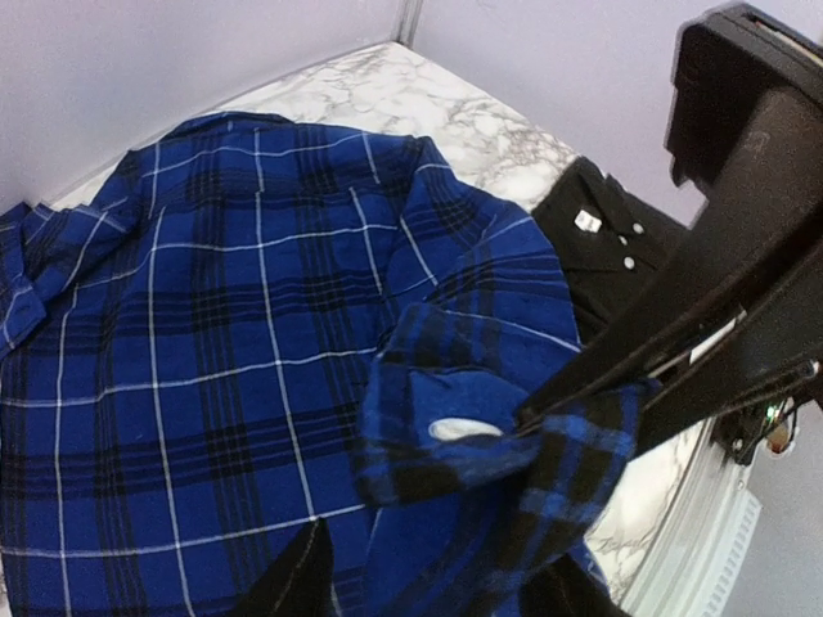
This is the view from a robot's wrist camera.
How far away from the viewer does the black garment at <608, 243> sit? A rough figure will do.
Approximately 45 cm.

